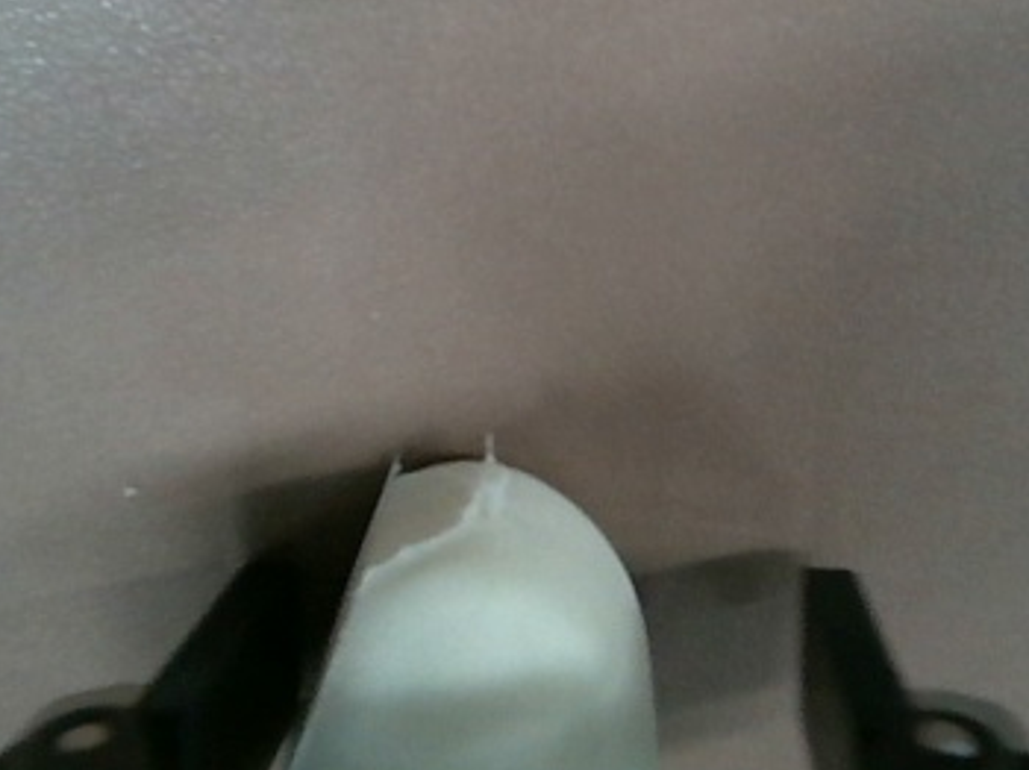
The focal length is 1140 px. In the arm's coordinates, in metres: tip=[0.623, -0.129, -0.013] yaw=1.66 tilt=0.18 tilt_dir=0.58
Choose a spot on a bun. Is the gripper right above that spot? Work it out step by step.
Bun: pixel (498, 715)
Going straight down, the gripper lands at: (549, 657)
Error right in the image ≈ -0.005 m
Error up in the image ≈ 0.025 m, after correcting for the viewing angle (in raw pixels, the point is below the landing spot)
Image right, in the arm's axes = (cos(yaw), sin(yaw)) = (cos(1.66), sin(1.66)) = (-0.089, 0.996)
Image up, in the arm's axes = (-sin(yaw), cos(yaw)) = (-0.996, -0.089)
Move = error right × image right + error up × image up = -0.005 × (-0.089, 0.996) + 0.025 × (-0.996, -0.089) = (-0.024, -0.007) m
Goal = tip + move = (0.623, -0.129) + (-0.024, -0.007) = (0.599, -0.136) m
Length of the move = √((-0.024)² + (-0.007)²) = 0.025 m
Lined up (within 0.02 m)? 0.025 ≥ 0.02, so no
